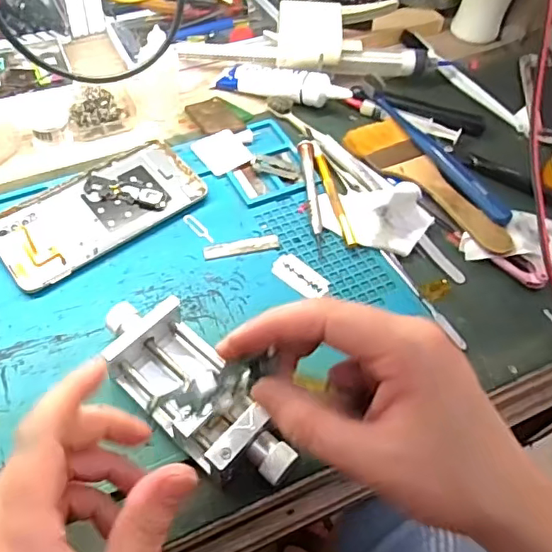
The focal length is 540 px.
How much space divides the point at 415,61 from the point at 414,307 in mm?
264

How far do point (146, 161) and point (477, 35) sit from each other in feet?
1.346

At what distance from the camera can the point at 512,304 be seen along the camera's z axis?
411mm

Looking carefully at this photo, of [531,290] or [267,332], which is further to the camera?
[531,290]

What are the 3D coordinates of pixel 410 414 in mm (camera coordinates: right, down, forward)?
(52, 54, 228)

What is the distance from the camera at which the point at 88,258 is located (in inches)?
15.12

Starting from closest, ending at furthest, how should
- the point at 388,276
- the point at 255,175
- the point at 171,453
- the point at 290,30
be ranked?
1. the point at 171,453
2. the point at 388,276
3. the point at 255,175
4. the point at 290,30

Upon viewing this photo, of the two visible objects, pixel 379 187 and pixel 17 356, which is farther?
pixel 379 187

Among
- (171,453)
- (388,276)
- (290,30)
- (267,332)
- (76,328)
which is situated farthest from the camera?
(290,30)

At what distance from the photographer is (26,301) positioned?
35.8 centimetres

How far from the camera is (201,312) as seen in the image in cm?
37.1

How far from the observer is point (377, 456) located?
230 millimetres

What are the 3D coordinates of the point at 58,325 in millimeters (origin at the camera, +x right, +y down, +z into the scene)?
(-146, 33, 351)

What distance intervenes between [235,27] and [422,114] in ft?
0.751

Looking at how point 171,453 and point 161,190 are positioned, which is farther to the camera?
point 161,190

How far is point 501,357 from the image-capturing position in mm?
379

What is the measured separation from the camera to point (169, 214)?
1.367 ft

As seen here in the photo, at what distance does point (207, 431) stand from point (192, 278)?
0.115m

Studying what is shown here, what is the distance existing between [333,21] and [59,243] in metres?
0.332

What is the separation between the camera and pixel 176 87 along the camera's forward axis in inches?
19.46

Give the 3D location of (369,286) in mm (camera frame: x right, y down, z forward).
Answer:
(65, 6, 399)

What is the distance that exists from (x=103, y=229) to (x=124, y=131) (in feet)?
0.407

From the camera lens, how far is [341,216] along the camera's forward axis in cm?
42.7
